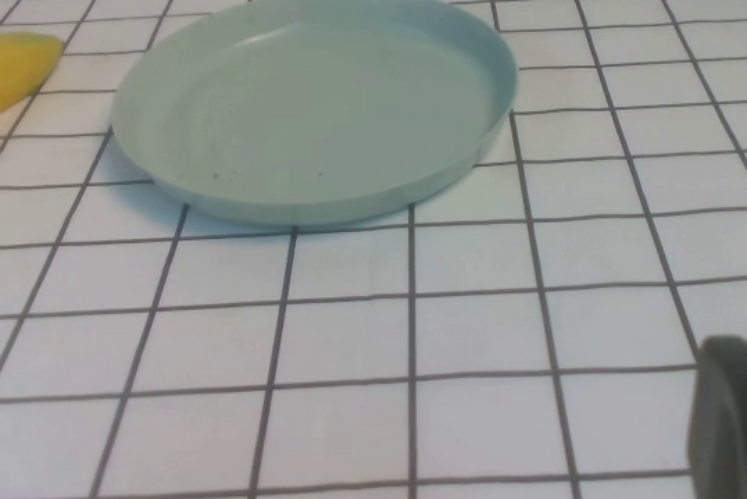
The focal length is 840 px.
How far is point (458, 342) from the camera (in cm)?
31.2
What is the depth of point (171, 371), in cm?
30.6
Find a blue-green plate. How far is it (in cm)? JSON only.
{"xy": [313, 102], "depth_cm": 43.0}
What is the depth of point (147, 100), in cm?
41.8
